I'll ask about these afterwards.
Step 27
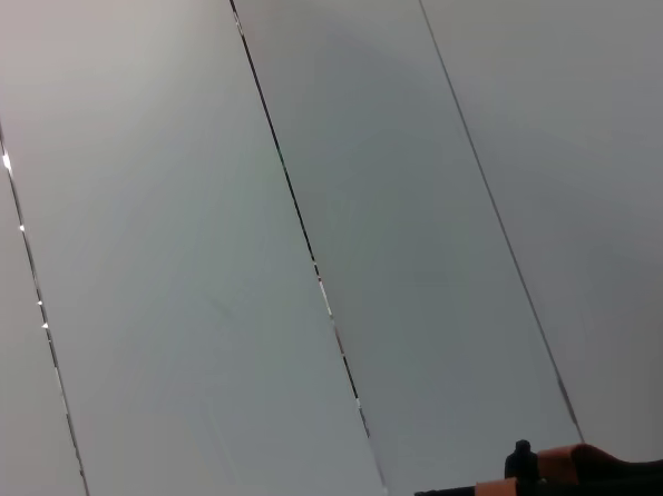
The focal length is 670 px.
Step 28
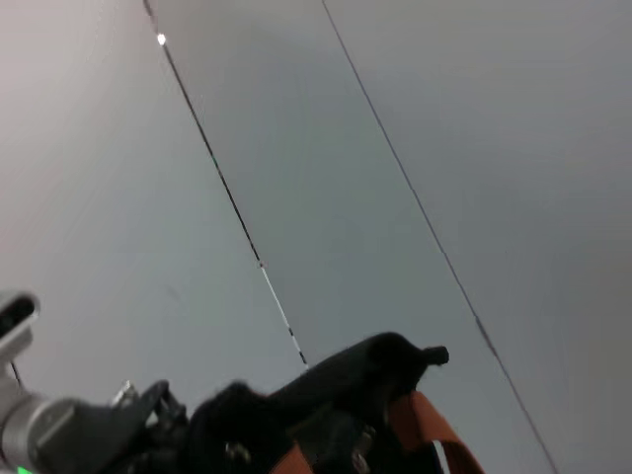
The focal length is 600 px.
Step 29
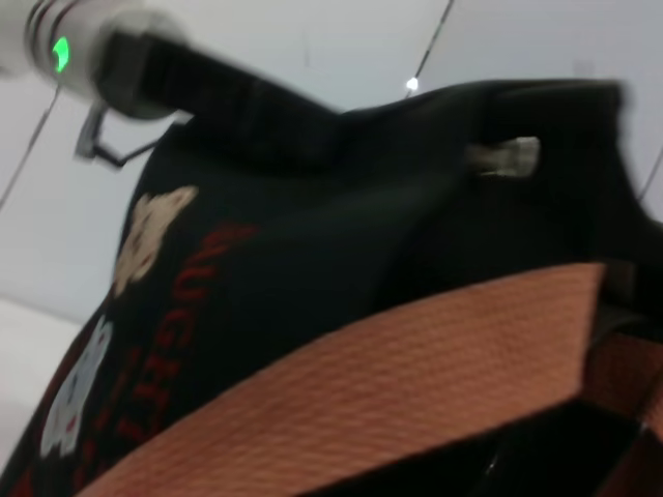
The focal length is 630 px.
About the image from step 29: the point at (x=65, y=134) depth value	670 mm
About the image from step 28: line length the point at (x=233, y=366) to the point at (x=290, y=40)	486 mm
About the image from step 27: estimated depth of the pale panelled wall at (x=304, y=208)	1016 mm
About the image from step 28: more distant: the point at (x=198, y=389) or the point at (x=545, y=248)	the point at (x=198, y=389)
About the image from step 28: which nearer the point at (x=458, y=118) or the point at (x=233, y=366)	the point at (x=458, y=118)
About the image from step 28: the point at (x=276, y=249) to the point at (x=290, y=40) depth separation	132 mm
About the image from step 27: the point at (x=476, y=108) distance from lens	732 mm
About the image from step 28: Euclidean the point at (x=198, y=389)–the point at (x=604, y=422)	548 mm
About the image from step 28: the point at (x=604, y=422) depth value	595 mm
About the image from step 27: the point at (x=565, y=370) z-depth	687 mm
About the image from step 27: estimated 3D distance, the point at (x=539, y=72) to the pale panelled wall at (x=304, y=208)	442 mm
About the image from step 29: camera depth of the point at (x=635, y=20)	636 mm
